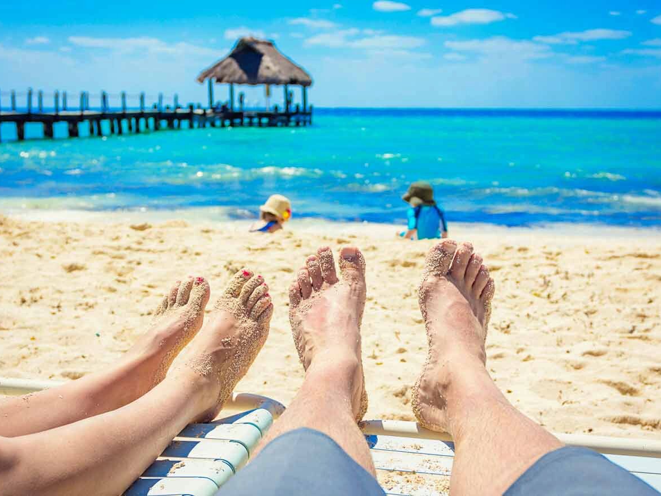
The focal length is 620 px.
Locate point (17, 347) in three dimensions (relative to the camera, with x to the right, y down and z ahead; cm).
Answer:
(-133, 42, 263)

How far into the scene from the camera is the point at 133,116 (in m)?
26.0

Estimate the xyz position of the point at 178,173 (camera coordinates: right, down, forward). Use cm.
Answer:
(-308, -150, 1252)

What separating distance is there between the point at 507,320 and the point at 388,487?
5.94ft

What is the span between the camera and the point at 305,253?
4248 mm

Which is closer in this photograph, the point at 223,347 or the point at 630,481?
the point at 630,481

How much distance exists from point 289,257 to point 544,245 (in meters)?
2.01

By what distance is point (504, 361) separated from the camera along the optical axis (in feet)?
8.53

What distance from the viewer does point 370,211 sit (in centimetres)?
871

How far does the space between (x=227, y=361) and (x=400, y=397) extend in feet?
2.50

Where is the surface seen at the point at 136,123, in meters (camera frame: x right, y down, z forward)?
(-8.18, -5.23, 26.13)

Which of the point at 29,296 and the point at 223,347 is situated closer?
the point at 223,347

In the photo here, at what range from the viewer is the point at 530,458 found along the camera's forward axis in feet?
3.52

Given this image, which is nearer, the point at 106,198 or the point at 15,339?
the point at 15,339

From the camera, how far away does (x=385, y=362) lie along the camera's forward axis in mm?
2593

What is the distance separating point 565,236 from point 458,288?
17.0ft

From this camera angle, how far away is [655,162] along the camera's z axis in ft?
53.4

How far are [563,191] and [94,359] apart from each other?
9324mm

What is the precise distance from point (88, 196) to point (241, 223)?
3.25 m

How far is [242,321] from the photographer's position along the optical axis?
6.47 feet

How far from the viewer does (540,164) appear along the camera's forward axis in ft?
50.7

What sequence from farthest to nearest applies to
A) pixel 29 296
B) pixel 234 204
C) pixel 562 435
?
pixel 234 204
pixel 29 296
pixel 562 435

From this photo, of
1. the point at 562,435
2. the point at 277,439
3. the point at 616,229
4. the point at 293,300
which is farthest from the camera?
the point at 616,229
